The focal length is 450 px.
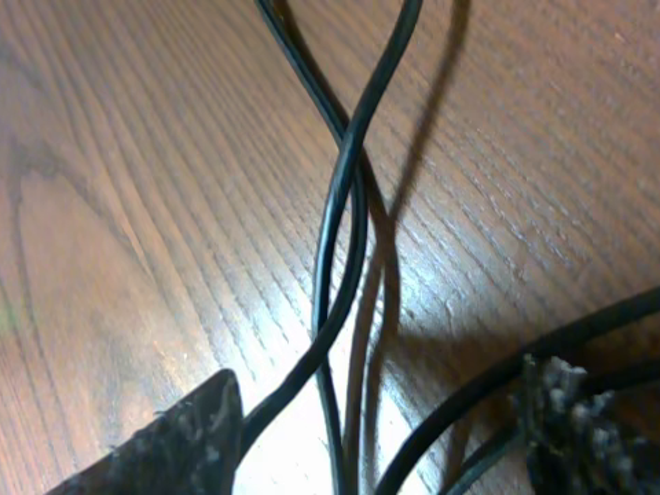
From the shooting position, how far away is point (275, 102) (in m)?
0.141

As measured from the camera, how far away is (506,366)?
10.2cm

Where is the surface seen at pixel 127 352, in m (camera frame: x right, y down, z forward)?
(-0.075, 0.039, 0.173)

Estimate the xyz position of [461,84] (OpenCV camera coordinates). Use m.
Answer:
(0.034, -0.042, 0.111)

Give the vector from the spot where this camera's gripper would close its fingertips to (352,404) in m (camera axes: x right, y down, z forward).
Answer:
(-0.002, 0.009, 0.028)

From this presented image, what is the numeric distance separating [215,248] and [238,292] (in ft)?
0.058

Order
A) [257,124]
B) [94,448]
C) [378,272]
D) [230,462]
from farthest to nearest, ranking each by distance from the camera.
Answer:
1. [94,448]
2. [257,124]
3. [378,272]
4. [230,462]

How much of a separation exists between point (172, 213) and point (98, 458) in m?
0.100

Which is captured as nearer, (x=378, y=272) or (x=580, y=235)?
(x=580, y=235)

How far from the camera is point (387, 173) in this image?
121mm

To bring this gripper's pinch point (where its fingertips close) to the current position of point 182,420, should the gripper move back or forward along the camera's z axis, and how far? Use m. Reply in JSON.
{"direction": "back", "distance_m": 0.021}

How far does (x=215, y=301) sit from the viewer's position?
151 millimetres

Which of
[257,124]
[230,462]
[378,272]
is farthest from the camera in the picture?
[257,124]

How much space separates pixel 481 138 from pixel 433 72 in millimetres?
23

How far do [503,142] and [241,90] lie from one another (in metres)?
0.088

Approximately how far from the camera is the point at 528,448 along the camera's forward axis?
0.089 meters

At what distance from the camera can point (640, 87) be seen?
0.090 m

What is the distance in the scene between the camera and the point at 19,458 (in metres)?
0.206

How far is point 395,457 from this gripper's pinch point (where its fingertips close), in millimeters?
30

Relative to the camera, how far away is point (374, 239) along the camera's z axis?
0.122m

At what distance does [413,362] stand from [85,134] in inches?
6.43

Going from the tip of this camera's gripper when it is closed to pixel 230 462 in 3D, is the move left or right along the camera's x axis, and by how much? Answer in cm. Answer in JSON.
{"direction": "left", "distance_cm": 2.9}

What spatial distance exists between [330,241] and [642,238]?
0.247 feet

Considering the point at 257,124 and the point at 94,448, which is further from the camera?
the point at 94,448

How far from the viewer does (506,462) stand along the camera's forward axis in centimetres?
10.2

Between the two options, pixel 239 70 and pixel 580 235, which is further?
pixel 239 70

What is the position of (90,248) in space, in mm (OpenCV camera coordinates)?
(-96, 0, 187)
